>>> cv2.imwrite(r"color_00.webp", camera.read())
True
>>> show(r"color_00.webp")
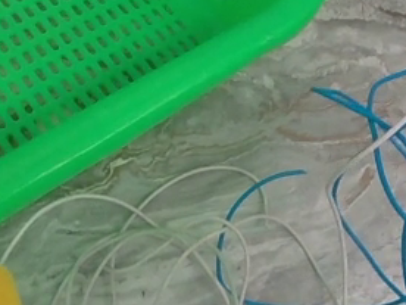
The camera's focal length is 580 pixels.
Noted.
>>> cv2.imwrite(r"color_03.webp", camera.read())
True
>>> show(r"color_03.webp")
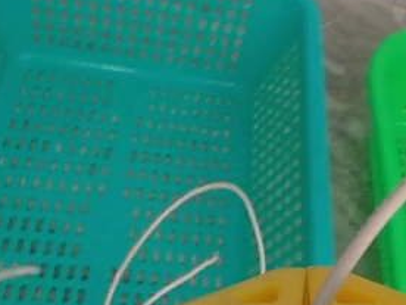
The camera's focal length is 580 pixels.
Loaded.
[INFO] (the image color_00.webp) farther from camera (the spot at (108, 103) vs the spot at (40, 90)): The spot at (40, 90)
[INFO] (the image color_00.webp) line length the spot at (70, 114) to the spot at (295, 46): 5 inches
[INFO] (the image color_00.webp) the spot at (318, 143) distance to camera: 11 inches
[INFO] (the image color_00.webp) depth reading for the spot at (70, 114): 11 inches
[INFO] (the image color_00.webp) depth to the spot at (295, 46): 12 inches
